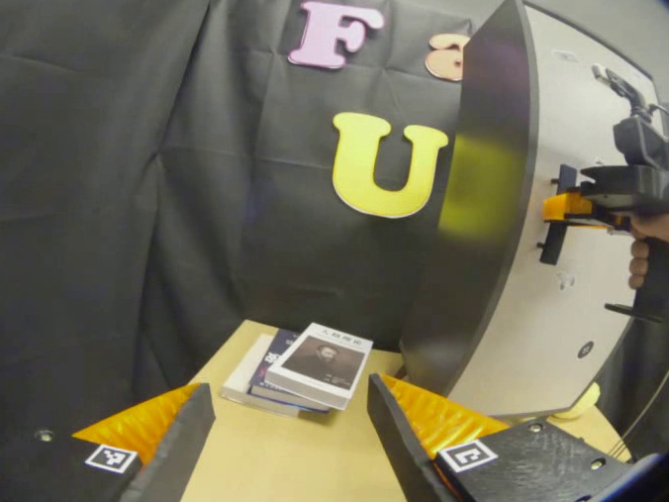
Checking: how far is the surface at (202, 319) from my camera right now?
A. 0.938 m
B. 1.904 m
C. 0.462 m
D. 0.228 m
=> A
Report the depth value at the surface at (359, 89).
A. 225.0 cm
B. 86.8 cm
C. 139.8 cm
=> B
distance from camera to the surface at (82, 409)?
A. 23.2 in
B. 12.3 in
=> A
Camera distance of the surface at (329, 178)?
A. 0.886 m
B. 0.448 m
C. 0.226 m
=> A
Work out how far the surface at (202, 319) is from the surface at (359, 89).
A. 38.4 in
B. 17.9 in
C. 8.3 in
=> A
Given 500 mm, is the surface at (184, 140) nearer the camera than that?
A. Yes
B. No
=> B
